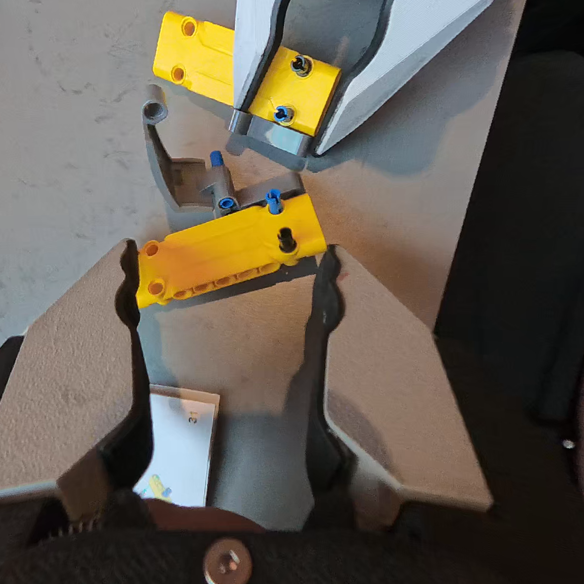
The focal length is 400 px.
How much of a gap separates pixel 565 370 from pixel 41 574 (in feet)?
0.926

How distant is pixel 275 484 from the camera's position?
14.6 centimetres

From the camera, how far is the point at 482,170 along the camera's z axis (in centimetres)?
26.8

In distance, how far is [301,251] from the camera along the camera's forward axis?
0.139 m

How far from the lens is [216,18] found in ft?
0.547

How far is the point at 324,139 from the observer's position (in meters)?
0.147

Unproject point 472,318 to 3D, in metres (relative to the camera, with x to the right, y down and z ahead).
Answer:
(0.111, 0.017, 0.278)

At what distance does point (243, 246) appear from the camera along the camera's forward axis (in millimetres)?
138

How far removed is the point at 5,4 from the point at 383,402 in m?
0.221

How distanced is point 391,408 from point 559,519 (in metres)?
0.026

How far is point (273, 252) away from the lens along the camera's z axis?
0.450 feet

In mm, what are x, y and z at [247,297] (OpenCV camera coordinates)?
(-18, 2, 153)

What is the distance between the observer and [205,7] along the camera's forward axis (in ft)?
0.547

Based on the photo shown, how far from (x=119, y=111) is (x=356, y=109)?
0.315 ft

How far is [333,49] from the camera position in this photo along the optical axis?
16.9 cm

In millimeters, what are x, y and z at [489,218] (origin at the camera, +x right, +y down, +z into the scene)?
(117, -45, 268)
